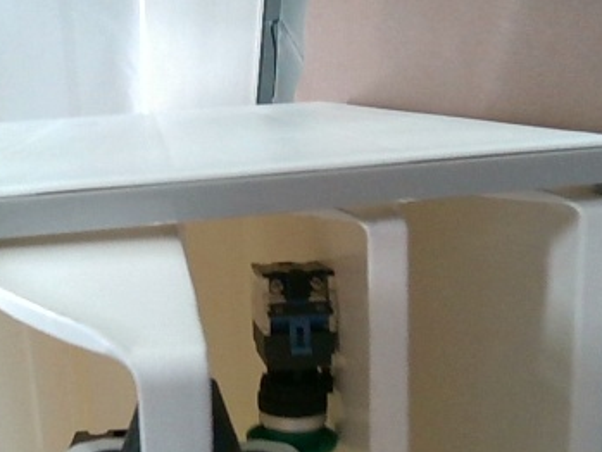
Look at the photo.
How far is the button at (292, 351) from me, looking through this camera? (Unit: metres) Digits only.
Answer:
0.274
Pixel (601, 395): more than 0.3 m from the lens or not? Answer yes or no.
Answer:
no
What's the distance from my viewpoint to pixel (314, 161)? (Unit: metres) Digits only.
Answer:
0.187
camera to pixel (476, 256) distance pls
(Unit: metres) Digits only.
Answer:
0.269
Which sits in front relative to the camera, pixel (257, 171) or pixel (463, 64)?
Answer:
pixel (257, 171)
